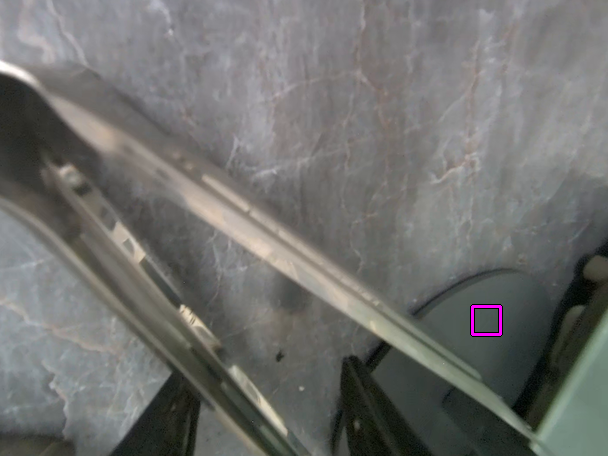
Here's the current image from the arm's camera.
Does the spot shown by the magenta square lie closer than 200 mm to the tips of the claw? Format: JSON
{"value": true}

